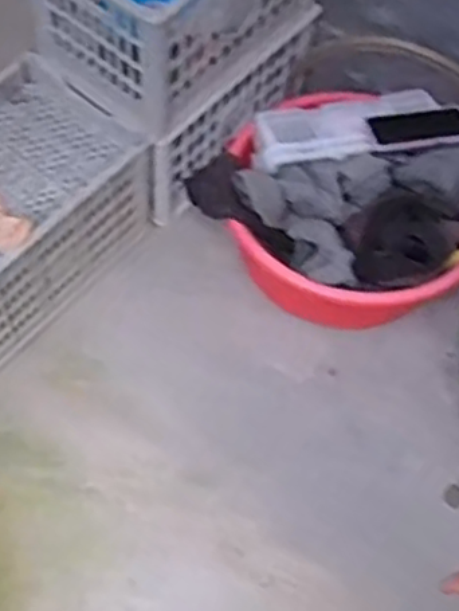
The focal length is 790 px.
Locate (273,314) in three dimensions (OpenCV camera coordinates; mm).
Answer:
(74, 18, 1412)

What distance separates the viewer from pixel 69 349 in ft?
4.453

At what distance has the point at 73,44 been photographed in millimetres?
1285

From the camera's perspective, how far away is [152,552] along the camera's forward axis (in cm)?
122.2

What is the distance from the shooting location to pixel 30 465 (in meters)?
1.246

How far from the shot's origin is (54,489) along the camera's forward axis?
123.1 centimetres

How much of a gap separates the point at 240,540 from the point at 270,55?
834 millimetres

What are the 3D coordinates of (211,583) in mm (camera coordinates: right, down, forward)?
(-28, 421, 1190)

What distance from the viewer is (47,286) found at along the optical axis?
1.308m

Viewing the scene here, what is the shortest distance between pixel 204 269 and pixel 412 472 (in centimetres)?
49.4

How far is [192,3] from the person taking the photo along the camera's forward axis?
3.863 feet

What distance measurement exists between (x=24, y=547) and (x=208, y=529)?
0.288 metres

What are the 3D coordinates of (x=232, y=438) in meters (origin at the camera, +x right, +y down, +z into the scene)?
(0.004, 0.222, 1.323)

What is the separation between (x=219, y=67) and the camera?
4.293 feet

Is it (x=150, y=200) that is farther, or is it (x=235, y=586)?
(x=150, y=200)

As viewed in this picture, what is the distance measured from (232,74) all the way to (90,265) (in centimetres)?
40.4

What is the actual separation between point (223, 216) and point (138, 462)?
1.406 feet

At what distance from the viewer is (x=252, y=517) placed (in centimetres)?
126.4

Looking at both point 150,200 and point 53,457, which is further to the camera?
point 150,200

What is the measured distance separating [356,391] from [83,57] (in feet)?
2.354
